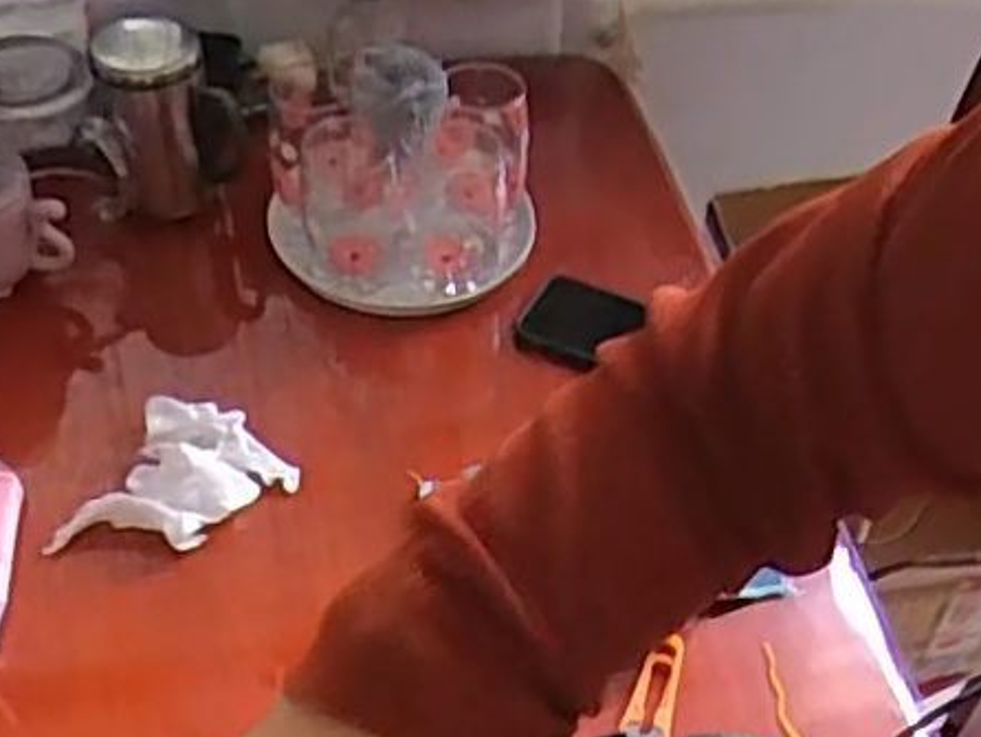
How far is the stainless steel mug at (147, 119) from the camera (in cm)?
94.0
